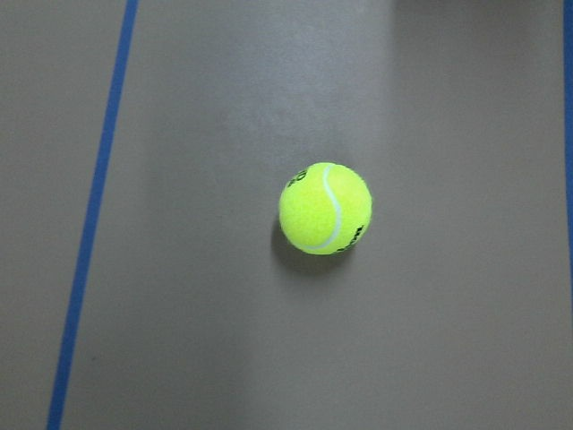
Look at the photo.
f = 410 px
Input: Camera distance of the spot at [207, 283]?
[a] 15.8 centimeters [b] 123.0 centimeters [c] 31.3 centimeters [d] 62.0 centimeters
Output: c
Input: How far is the spot at [171, 374] from me, looking through this camera?
[a] 29.9 centimeters [b] 136.8 centimeters [c] 49.6 centimeters [d] 82.4 centimeters
Output: a
Input: If I drew a straight line from the spot at [171, 374] to the spot at [207, 283], how long would it be?
[a] 2.3 centimeters [b] 1.3 centimeters [c] 4.0 centimeters [d] 6.9 centimeters
Output: d
Input: How far is the spot at [403, 193] located from the spot at [481, 184]?
[a] 6.7 centimeters [b] 1.6 centimeters [c] 4.2 centimeters [d] 2.6 centimeters
Output: a
Input: What depth would a depth sensor at the camera report for the spot at [490, 107]?
[a] 35.7 centimeters [b] 111.2 centimeters [c] 63.0 centimeters
Output: a
Input: Tell me the distance from the viewpoint to the spot at [403, 193].
[a] 33.7 centimeters [b] 15.4 centimeters
Output: a
